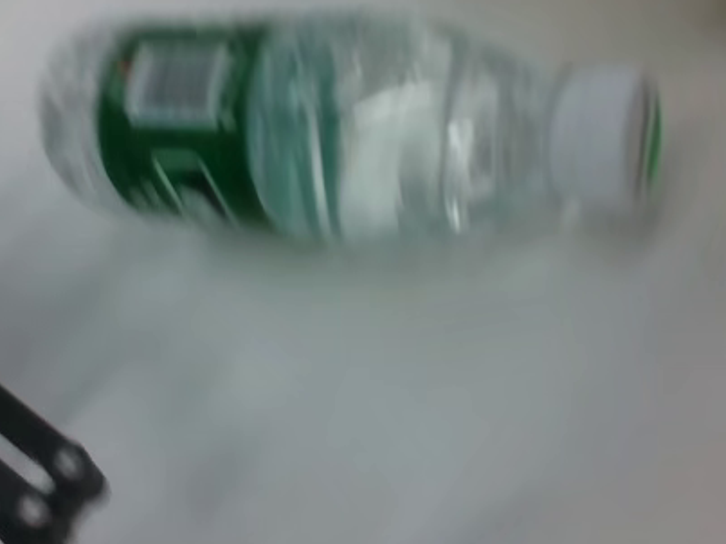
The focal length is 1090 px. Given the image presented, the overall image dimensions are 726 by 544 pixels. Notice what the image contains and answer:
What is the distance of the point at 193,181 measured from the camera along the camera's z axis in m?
0.300

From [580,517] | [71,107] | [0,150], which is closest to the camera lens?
[580,517]

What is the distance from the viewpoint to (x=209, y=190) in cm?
29.9

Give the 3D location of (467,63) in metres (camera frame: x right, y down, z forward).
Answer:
(0.026, -0.052, 0.274)

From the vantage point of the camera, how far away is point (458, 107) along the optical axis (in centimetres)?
27.0

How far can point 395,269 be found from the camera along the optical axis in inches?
12.47

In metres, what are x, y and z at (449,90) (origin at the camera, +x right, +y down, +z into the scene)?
(0.021, -0.045, 0.271)

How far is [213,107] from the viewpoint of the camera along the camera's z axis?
0.948ft

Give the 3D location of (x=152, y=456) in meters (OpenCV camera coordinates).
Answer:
(-0.063, 0.055, 0.324)

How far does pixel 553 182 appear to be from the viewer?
268mm

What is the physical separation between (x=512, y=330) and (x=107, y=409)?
0.433ft

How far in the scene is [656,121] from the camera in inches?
10.66

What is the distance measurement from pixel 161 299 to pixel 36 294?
0.054 metres

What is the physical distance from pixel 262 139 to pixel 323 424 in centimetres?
8.1

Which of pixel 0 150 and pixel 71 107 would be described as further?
pixel 0 150

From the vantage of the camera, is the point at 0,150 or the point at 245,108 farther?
the point at 0,150

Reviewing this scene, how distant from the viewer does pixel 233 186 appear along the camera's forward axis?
29.4cm

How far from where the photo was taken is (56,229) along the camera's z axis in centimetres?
38.6

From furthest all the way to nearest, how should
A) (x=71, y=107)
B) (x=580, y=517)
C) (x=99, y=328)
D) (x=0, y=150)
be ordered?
(x=0, y=150) → (x=99, y=328) → (x=71, y=107) → (x=580, y=517)

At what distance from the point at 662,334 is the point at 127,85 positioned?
0.521ft

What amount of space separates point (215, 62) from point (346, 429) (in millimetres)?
106

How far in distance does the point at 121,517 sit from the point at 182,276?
0.078 meters

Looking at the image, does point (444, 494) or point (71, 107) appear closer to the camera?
point (444, 494)
